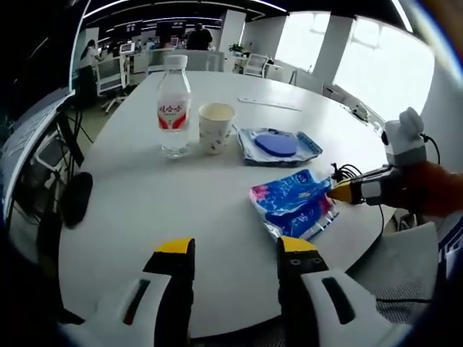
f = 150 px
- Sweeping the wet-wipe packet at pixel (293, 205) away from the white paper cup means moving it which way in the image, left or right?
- right
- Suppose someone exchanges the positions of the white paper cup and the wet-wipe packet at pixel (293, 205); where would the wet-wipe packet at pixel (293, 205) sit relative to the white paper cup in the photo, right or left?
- left
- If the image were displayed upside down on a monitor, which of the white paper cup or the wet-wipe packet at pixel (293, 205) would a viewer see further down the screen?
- the white paper cup
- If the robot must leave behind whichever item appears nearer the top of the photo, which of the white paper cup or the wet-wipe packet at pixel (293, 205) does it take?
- the wet-wipe packet
